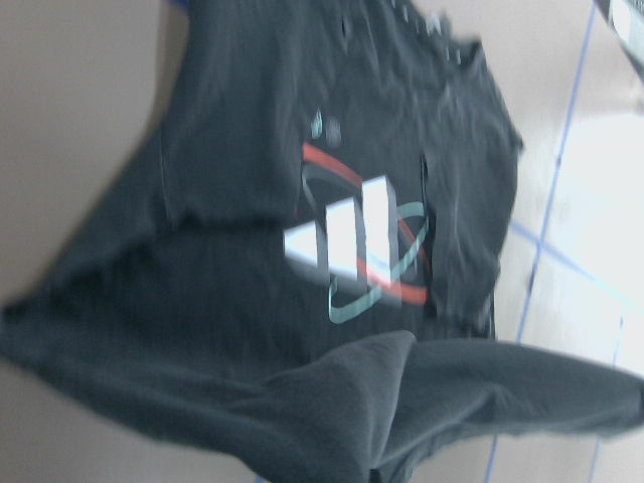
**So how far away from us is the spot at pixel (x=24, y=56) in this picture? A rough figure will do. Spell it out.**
Eleven inches

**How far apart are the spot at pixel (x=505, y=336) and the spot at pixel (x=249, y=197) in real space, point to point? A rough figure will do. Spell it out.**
Eighteen inches

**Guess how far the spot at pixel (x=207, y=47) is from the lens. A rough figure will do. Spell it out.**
Thirteen inches

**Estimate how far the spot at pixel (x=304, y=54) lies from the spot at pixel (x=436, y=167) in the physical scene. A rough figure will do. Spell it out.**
Eight inches

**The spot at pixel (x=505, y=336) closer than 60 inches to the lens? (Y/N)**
Y

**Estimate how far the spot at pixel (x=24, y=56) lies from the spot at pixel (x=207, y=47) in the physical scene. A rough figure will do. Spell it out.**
Five inches

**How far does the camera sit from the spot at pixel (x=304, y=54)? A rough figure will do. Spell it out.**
Sixteen inches

